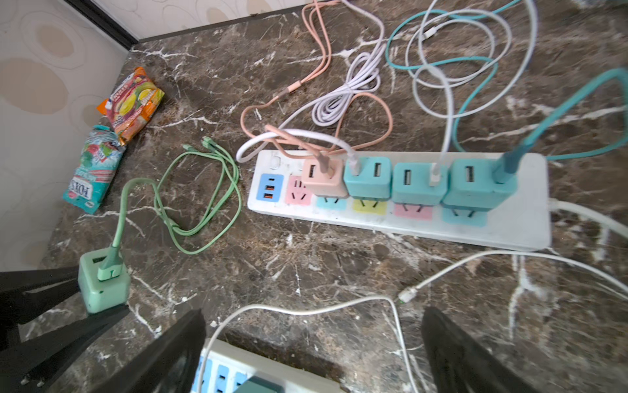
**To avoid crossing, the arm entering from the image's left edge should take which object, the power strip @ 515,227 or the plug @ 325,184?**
the plug

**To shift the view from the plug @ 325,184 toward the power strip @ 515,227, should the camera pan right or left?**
right

